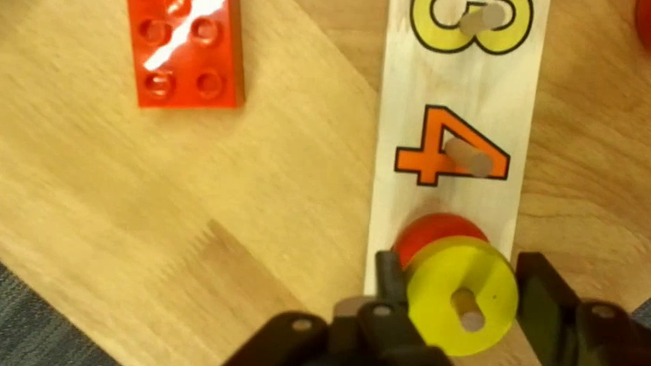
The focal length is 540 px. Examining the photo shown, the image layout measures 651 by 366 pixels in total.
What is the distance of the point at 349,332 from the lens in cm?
12.4

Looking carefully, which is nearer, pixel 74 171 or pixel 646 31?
pixel 646 31

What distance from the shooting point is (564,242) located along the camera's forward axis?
20.5 cm

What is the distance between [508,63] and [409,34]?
0.037 meters

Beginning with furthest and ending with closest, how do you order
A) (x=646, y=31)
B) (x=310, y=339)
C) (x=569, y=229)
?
1. (x=569, y=229)
2. (x=646, y=31)
3. (x=310, y=339)

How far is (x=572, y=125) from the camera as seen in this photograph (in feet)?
0.644

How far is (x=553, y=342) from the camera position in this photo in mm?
132

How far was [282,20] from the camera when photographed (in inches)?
7.55

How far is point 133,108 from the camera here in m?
0.199

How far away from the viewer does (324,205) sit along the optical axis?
204 millimetres

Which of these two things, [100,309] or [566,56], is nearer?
[566,56]

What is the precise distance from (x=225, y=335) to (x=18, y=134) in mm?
105

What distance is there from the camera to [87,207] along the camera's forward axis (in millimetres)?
206

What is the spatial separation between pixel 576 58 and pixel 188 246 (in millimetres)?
160

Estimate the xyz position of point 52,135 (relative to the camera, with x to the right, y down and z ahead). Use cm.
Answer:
(-9.7, -1.7, 20.2)

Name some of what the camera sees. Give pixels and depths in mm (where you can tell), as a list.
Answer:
- red disc (439, 227)
- red brick (183, 30): 174 mm
- yellow disc (436, 305): 162 mm
- brown table (259, 205): 205 mm
- wooden board (458, 80): 191 mm

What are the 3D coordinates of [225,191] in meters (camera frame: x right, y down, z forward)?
(-0.037, 0.003, 0.204)

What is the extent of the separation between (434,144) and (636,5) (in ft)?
0.282
